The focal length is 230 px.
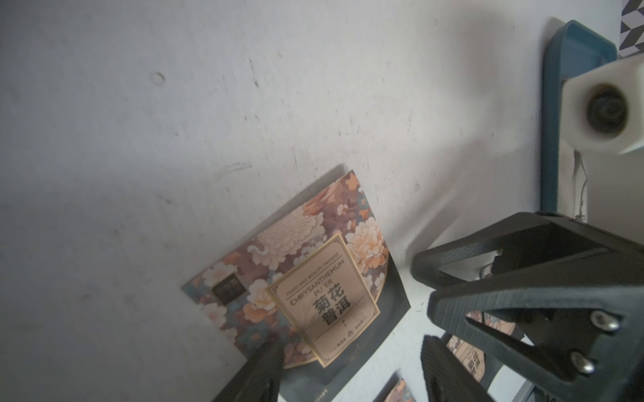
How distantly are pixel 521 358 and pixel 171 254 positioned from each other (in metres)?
0.151

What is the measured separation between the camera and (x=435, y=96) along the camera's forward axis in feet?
0.458

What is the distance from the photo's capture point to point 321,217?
0.104 m

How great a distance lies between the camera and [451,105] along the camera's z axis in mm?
148

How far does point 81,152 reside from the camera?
65mm

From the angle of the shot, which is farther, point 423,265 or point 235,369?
point 423,265

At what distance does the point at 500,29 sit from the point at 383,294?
20.7 cm

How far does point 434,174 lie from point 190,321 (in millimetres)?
146

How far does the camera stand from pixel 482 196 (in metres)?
0.178

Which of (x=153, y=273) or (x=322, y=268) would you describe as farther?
(x=322, y=268)

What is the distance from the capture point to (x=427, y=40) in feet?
0.432

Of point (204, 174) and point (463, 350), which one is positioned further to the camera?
point (463, 350)

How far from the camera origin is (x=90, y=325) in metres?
0.069

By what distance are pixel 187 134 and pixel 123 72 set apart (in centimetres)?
2.1

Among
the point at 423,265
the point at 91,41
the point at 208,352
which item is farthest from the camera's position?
the point at 423,265

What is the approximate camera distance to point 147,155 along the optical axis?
7.2 centimetres

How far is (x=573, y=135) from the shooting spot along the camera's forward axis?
107mm

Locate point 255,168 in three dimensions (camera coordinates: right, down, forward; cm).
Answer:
(-3.3, -1.6, 8.9)

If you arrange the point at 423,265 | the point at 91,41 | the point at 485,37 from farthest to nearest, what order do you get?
the point at 485,37 > the point at 423,265 > the point at 91,41

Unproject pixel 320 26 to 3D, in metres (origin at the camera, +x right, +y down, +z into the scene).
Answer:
(-0.008, -0.076, 0.098)

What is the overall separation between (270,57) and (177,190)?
59 mm

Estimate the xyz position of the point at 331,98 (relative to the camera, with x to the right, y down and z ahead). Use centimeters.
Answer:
(-0.3, -4.9, 10.3)

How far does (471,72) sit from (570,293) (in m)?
0.140
